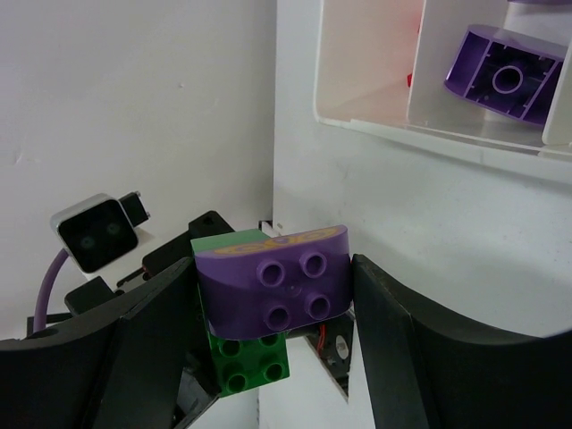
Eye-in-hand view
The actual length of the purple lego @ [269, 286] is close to 2 inches.
